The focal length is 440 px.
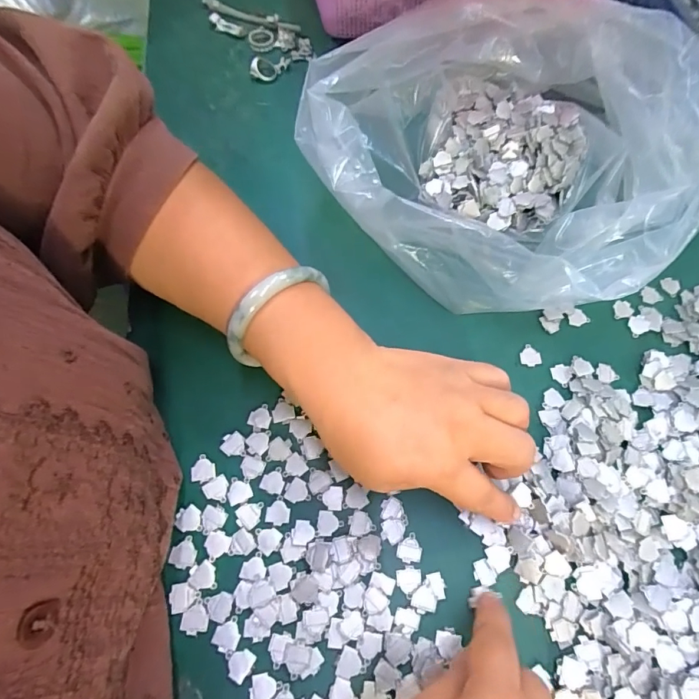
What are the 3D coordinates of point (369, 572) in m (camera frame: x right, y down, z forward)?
(0.013, 0.127, 0.253)

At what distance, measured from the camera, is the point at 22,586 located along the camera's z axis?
0.520ft

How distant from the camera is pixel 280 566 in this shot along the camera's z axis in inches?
10.04

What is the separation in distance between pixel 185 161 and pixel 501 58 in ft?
0.868

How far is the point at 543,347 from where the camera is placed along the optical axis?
1.008 ft

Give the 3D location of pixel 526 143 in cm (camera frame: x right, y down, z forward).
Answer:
(13.4, -15.4, 32.5)

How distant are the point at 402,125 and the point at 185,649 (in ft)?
1.252

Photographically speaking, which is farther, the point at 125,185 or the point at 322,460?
the point at 322,460

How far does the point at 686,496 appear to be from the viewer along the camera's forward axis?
254 millimetres

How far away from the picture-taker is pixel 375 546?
0.844 feet

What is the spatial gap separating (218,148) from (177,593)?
1.095ft

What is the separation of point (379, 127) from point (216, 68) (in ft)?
0.568

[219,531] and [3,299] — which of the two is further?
[219,531]

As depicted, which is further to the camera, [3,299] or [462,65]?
[462,65]

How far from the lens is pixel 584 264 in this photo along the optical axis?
281 millimetres

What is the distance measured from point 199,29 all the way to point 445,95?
254 mm

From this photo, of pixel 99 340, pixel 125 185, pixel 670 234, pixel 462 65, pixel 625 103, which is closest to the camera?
pixel 99 340

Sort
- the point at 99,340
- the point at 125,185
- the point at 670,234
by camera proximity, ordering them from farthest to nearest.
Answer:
the point at 670,234 → the point at 125,185 → the point at 99,340

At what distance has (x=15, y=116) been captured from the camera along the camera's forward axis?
205 mm

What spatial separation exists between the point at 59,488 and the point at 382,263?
237 mm

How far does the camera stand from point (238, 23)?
1.424 feet

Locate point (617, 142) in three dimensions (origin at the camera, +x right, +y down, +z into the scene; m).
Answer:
(0.201, -0.153, 0.316)

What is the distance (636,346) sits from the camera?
307 mm
